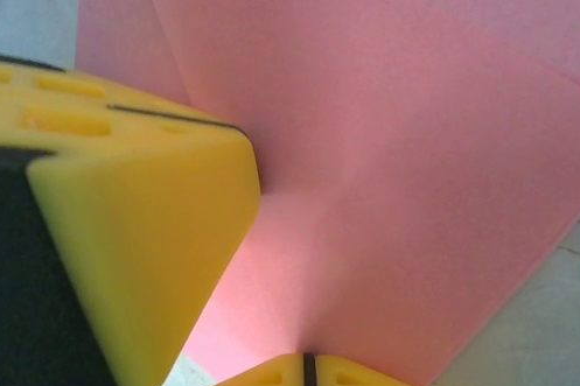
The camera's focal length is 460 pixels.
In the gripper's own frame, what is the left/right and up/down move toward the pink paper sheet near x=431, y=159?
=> Right: 1.7 centimeters and up: 4.9 centimeters
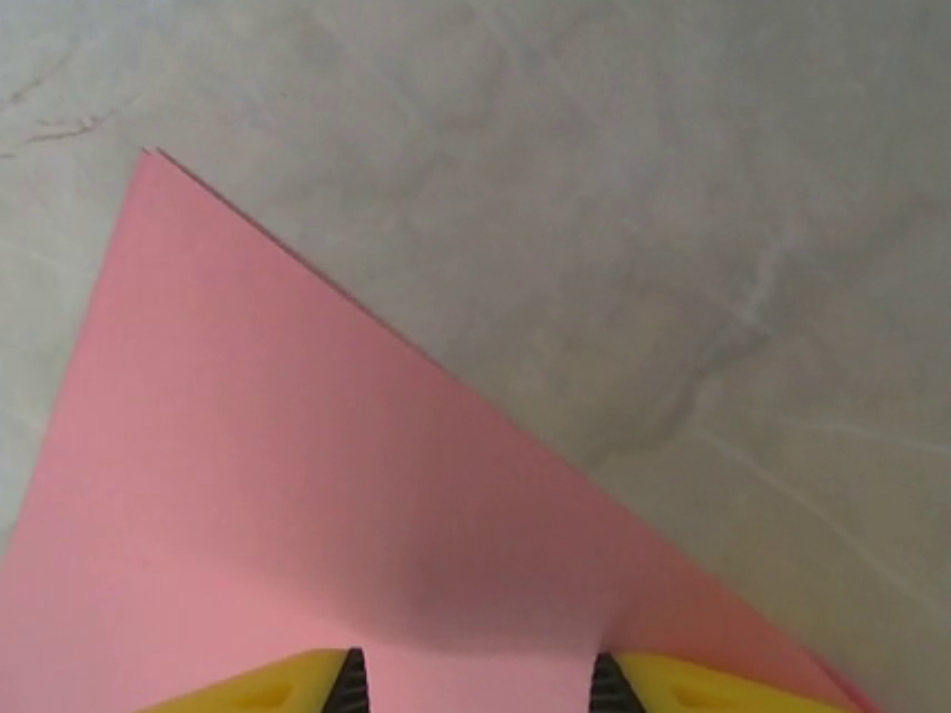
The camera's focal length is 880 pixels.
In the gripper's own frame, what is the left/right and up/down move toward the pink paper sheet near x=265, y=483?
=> Left: 2.5 centimeters and up: 1.5 centimeters
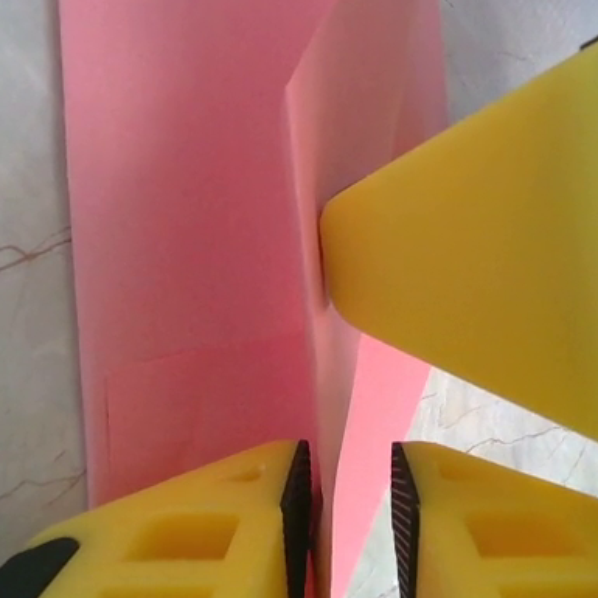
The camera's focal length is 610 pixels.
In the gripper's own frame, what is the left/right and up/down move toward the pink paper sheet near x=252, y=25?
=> Left: 1.7 centimeters and up: 6.0 centimeters
